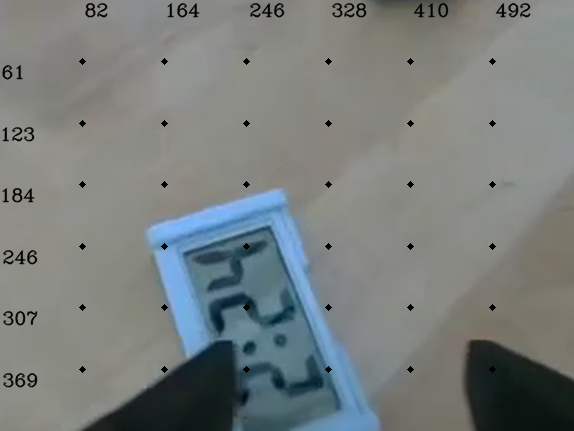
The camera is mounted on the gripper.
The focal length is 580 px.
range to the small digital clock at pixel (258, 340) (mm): 129
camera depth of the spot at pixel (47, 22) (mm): 174
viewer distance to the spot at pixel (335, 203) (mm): 157
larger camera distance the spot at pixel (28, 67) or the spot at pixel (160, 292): spot at pixel (28, 67)
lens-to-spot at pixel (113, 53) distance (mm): 172
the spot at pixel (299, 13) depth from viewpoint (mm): 184
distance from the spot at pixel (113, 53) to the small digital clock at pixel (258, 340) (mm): 97
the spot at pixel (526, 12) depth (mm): 191
